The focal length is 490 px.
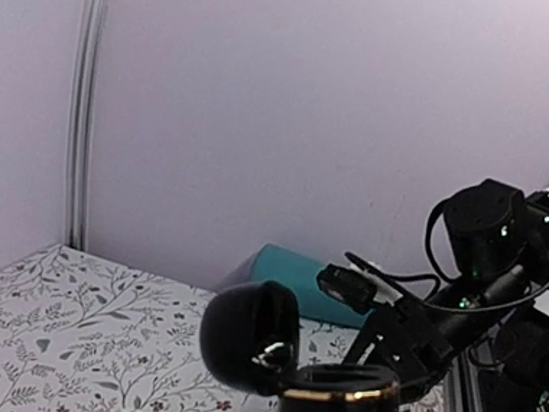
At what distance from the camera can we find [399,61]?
0.691m

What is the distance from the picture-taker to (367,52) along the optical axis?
0.701m

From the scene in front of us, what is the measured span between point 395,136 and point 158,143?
40.0cm

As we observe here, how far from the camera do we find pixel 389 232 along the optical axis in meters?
0.754

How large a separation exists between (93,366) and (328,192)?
0.432 m

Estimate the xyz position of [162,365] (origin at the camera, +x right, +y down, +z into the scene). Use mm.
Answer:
(-143, 198, 588)

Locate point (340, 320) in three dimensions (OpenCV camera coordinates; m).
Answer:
(0.100, 0.177, 0.744)

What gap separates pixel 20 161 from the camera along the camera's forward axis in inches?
29.22

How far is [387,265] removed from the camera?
767 mm

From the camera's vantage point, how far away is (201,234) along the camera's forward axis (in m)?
0.849

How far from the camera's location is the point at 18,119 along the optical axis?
2.343 feet

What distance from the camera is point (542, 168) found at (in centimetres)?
66.3

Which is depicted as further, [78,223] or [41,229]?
[78,223]

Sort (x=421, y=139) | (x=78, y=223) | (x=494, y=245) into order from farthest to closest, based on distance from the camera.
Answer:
(x=78, y=223), (x=421, y=139), (x=494, y=245)

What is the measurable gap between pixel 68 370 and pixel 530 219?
0.523 m

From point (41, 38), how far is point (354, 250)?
24.33 inches

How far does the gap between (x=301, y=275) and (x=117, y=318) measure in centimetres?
28.2

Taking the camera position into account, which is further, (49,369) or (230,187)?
(230,187)

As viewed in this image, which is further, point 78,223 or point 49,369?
point 78,223

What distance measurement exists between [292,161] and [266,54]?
0.569 feet

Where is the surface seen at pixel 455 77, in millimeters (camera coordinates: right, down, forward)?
(264, -190, 672)

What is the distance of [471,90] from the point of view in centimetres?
66.9

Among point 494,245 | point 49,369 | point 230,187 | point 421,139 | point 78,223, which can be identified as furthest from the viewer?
point 78,223
